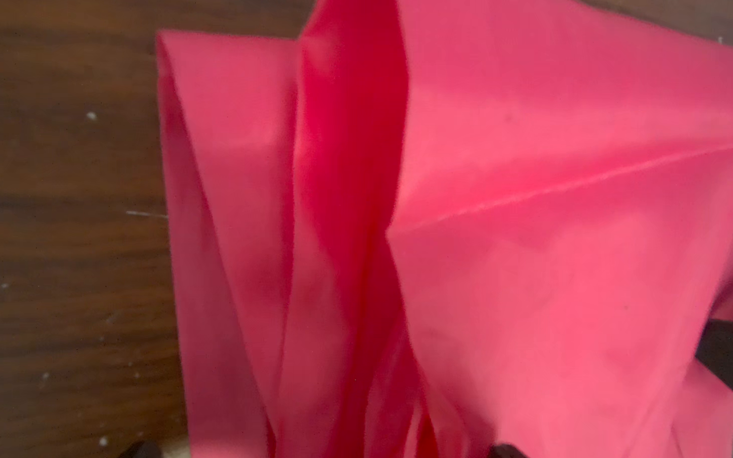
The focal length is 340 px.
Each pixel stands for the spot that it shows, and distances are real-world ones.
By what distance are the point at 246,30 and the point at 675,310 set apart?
162 millimetres

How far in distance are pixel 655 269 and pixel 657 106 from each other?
0.167 ft

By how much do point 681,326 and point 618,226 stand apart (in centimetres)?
5.7

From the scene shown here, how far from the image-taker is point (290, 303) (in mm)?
91

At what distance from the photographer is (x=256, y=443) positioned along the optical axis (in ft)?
0.301

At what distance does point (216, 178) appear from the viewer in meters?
0.082

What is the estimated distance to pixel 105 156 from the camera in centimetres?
7.5

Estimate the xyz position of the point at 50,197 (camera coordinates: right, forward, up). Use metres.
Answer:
(-0.073, 0.070, 0.007)

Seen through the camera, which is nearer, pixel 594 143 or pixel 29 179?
pixel 29 179

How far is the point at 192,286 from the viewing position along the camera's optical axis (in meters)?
0.086

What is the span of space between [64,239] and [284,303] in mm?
55

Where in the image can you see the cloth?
(521,193)

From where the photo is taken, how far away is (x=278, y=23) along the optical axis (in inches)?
3.61

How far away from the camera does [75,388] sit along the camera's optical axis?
75 mm

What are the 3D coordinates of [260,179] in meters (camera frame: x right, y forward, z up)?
(-0.028, 0.086, 0.012)

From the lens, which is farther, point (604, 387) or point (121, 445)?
point (604, 387)

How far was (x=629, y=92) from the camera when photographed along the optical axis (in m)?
0.092

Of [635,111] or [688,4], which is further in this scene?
[688,4]
